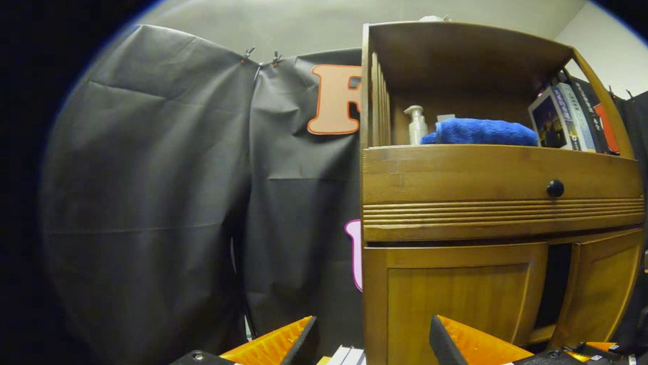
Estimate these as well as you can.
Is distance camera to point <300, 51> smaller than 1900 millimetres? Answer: Yes
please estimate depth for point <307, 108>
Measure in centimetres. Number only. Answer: 75.6
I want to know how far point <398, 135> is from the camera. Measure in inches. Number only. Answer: 26.5
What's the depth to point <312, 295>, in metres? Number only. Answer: 0.599
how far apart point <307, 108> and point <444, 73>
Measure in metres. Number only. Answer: 0.457
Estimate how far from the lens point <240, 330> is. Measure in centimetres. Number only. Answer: 52.0
